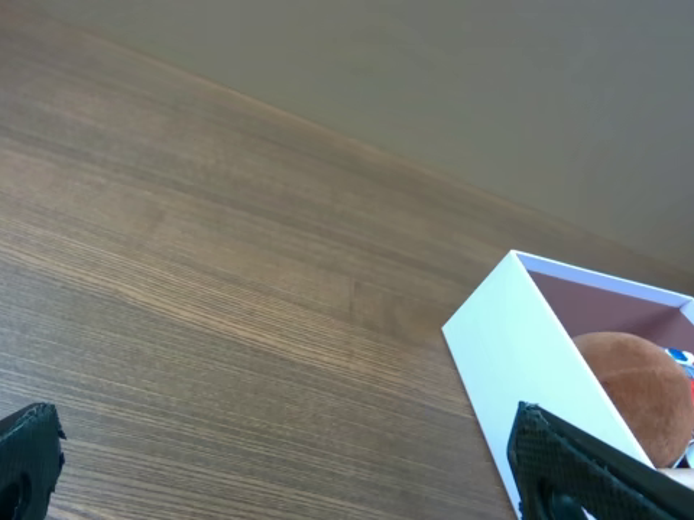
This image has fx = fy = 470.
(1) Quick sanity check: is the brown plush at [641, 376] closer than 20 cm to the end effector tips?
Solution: Nope
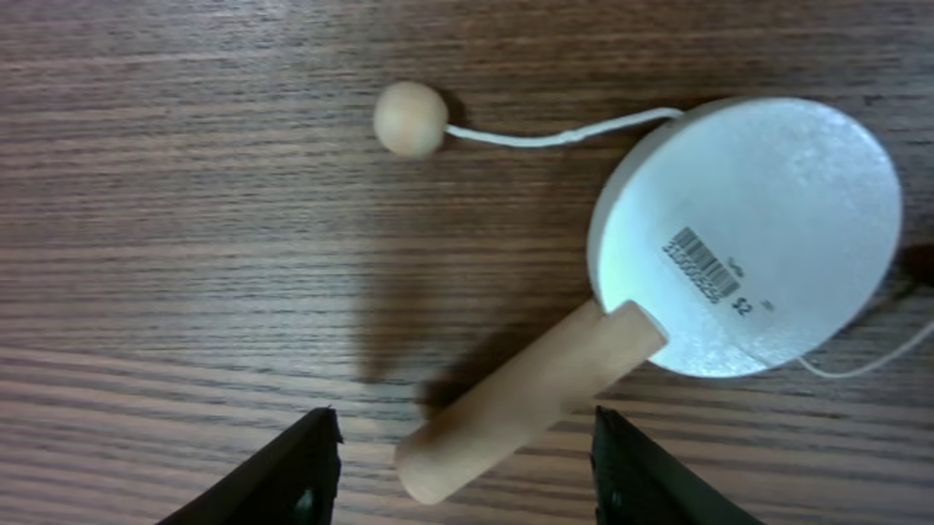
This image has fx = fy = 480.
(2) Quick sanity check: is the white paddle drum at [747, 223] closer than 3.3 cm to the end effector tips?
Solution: Nope
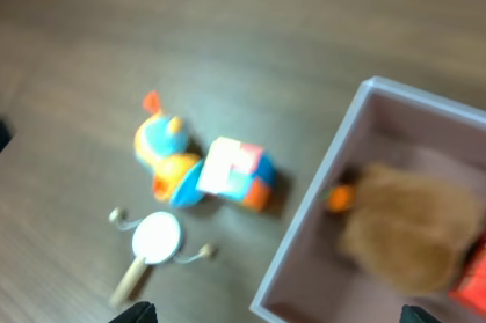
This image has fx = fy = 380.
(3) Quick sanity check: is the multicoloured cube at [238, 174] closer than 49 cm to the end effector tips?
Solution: Yep
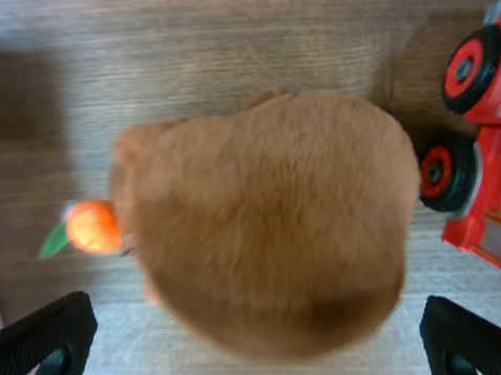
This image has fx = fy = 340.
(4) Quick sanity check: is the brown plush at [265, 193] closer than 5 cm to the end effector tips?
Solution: Yep
